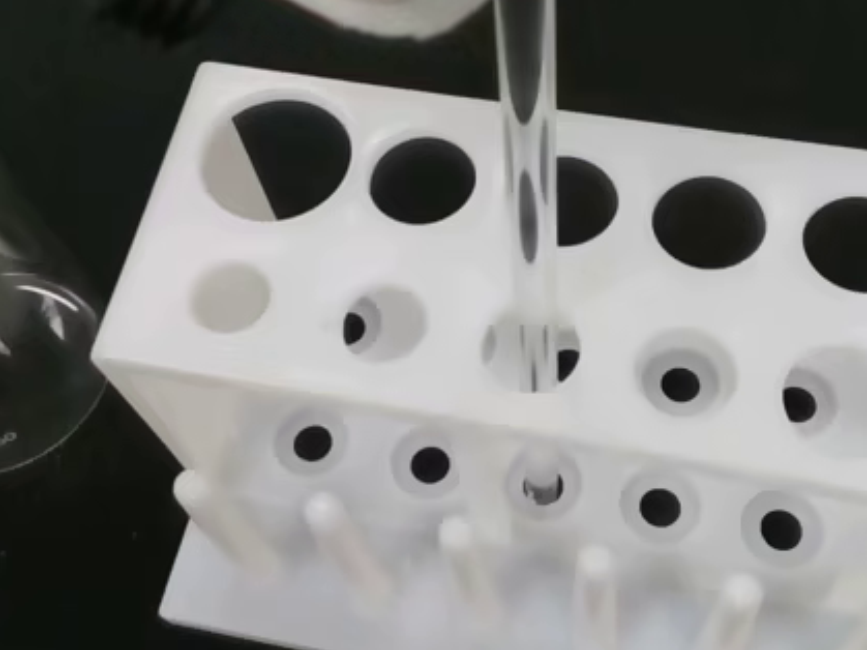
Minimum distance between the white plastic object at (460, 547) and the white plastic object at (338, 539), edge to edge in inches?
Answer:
0.7
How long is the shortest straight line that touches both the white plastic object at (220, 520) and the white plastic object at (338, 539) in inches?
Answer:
0.7
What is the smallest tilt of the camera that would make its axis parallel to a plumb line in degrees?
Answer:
26
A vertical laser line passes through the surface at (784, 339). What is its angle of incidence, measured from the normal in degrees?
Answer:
1
